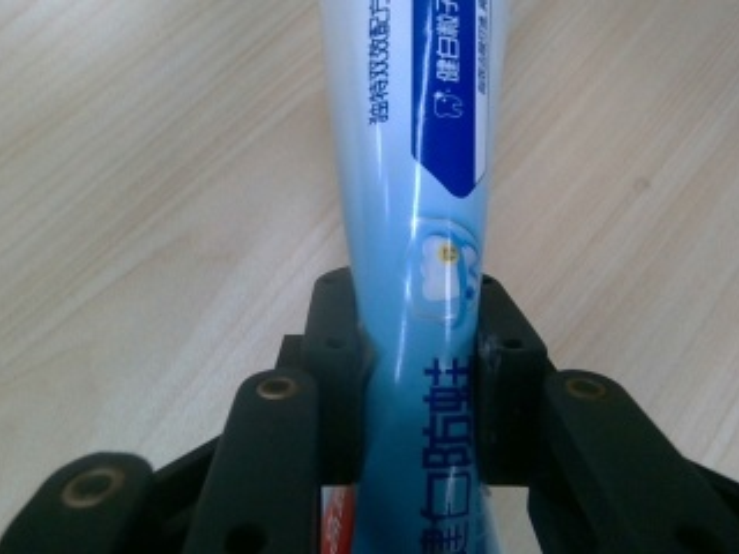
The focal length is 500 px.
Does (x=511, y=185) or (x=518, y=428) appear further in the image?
(x=511, y=185)

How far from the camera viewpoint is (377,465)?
8.2 centimetres

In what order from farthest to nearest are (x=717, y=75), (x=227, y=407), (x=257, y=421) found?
(x=717, y=75), (x=227, y=407), (x=257, y=421)

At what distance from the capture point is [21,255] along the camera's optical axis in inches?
6.41

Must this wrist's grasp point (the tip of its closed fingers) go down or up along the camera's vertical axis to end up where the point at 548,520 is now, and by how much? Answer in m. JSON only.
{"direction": "down", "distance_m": 0.028}

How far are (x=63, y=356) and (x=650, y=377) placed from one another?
0.624ft

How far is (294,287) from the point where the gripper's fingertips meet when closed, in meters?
0.062

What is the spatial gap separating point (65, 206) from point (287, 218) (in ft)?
0.250

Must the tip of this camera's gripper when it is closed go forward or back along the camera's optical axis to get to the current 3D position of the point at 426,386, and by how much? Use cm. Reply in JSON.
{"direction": "back", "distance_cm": 3.1}

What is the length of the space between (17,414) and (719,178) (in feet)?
0.834

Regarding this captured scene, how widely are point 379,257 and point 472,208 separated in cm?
1.7

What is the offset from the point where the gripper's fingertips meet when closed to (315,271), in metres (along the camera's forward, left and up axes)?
(0.055, 0.025, 0.009)

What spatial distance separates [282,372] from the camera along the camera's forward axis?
0.075 meters

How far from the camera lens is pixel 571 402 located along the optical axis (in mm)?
70

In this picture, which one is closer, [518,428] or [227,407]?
[518,428]

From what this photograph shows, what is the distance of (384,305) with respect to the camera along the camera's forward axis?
8.5cm

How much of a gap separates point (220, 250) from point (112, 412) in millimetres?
61

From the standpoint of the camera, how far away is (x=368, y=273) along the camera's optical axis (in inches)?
3.45

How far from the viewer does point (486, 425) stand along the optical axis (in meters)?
0.079

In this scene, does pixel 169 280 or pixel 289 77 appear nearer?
pixel 169 280

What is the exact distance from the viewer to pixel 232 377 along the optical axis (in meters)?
0.158

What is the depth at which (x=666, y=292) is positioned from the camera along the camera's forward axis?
0.176 metres

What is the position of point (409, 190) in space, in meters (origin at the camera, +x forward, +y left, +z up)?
(0.083, -0.007, 0.014)

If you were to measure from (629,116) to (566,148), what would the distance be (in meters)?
0.030

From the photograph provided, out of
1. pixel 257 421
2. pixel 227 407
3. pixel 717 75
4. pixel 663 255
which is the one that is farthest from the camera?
pixel 717 75

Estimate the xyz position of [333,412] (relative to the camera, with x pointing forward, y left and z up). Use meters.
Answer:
(0.079, 0.006, -0.021)

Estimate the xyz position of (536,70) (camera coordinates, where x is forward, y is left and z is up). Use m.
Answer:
(0.196, -0.065, 0.080)
